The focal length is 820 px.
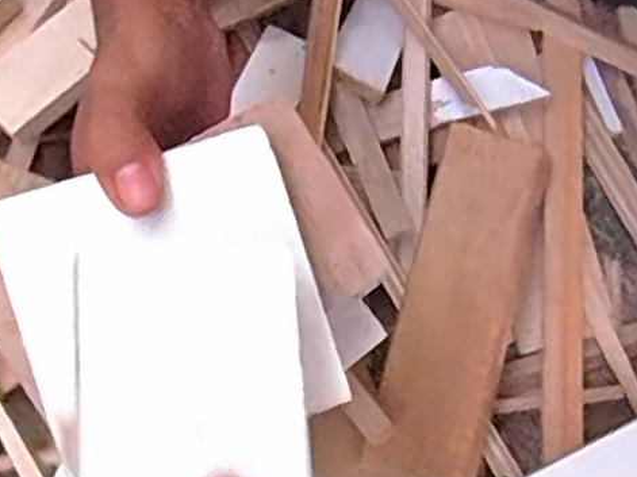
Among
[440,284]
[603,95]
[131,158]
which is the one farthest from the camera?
[603,95]

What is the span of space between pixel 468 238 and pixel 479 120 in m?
0.08

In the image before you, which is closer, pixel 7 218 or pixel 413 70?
pixel 7 218

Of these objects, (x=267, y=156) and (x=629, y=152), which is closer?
(x=267, y=156)

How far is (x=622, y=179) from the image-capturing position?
1.952 feet

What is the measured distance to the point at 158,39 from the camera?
1.092ft

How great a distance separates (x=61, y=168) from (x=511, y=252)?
311 mm

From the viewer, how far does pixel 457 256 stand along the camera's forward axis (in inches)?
21.25

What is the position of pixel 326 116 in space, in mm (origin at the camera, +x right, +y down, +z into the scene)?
(6, -81, 551)

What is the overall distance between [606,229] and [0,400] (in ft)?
1.43

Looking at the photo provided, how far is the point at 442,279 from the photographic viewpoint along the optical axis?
53.5 cm

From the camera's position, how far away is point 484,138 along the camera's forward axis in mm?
555

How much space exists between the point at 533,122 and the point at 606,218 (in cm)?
9.2

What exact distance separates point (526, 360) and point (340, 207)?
0.29 meters

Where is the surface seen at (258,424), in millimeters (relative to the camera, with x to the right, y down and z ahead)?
(-19, 59, 260)

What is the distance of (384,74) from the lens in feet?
1.88

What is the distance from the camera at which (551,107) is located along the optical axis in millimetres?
575

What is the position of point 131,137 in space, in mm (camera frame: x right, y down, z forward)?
(-67, -37, 298)

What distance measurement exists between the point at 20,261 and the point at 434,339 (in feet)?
0.97

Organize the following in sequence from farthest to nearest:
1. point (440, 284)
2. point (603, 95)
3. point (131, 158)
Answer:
point (603, 95) → point (440, 284) → point (131, 158)

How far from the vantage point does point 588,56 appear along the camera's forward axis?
0.58 meters

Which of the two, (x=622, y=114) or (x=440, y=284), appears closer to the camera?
(x=440, y=284)

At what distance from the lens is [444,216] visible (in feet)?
1.78
